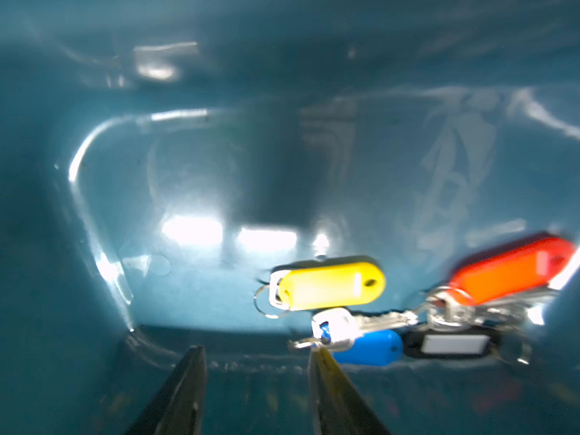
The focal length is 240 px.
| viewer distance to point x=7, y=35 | 6 centimeters |
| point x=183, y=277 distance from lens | 12 centimeters |
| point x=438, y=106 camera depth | 10 centimeters |
